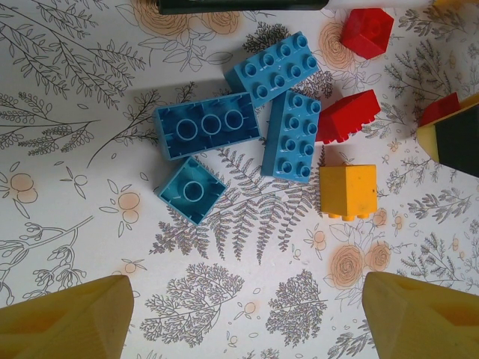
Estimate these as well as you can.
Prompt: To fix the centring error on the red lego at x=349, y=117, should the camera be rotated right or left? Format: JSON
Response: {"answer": "right"}

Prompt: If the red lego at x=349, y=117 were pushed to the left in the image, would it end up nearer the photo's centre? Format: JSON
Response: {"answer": "yes"}

